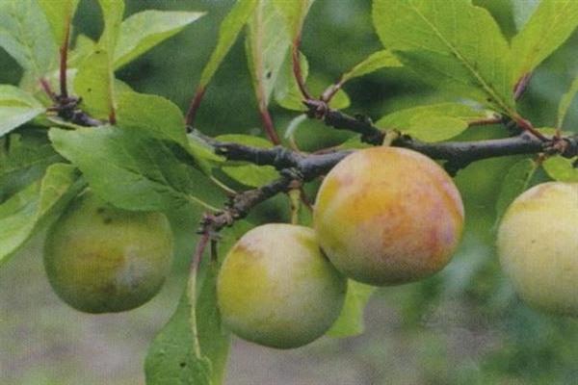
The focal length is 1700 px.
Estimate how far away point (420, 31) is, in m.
0.463
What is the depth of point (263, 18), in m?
0.517
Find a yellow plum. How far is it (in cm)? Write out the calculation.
Location: (387, 216)
Opposite edges: (314, 210), (462, 221)
Size in pixels = √((462 - 314)² + (221 - 210)²) = 148 px
Real size ≈ 4.0 cm
Distance = focal length × real size / size in pixels = 1700 × 4.0 / 148 = 45.9 cm
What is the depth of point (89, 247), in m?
0.489
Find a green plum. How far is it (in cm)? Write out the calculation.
Location: (107, 255)
Opposite edges: (44, 256), (171, 255)
Size in pixels = √((171 - 44)² + (256 - 255)²) = 127 px
Real size ≈ 3.7 cm
Distance = focal length × real size / size in pixels = 1700 × 3.7 / 127 = 49.5 cm
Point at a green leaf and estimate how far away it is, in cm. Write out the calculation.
Location: (130, 168)
Opposite edges: (49, 134), (211, 207)
Size in pixels = √((211 - 49)² + (207 - 134)²) = 178 px
Real size ≈ 5.0 cm
Distance = focal length × real size / size in pixels = 1700 × 5.0 / 178 = 47.8 cm
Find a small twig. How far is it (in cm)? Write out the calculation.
Location: (244, 204)
Opposite edges: (198, 231), (296, 175)
Size in pixels = √((296 - 198)² + (231 - 175)²) = 113 px
Real size ≈ 3.2 cm
Distance = focal length × real size / size in pixels = 1700 × 3.2 / 113 = 48.1 cm
